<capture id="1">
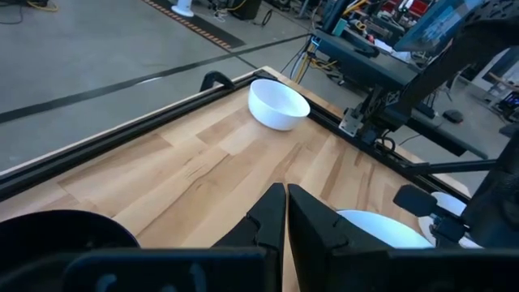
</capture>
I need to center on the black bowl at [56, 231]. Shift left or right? Left.
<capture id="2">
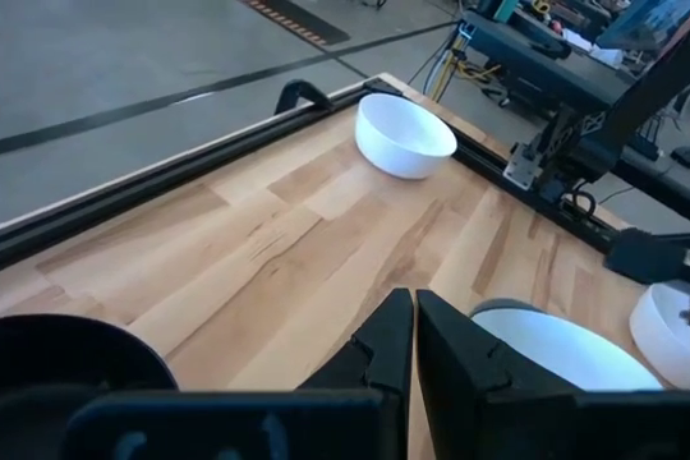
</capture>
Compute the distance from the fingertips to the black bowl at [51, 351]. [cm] Approx. 25.6 cm.
